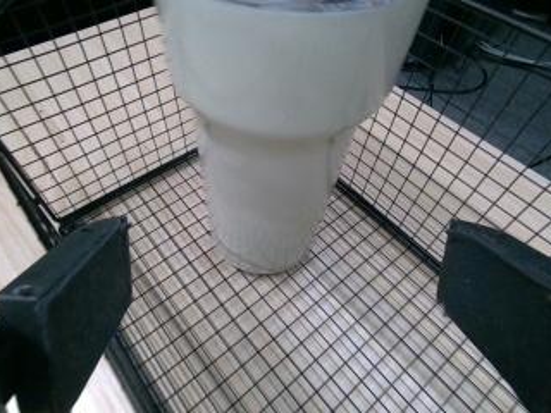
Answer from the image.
- Check which of point (231, 172) and point (300, 100) is farther from the camera.
- point (231, 172)
- Determine whether the tumbler located at (279, 129) is positioned farther from the camera than point (50, 183). Write 1 for yes and 0 for no.
- 0
- Find the depth of point (312, 102).
- 123 millimetres
- How far off is point (539, 363) from whoever took this picture?
- 68 millimetres
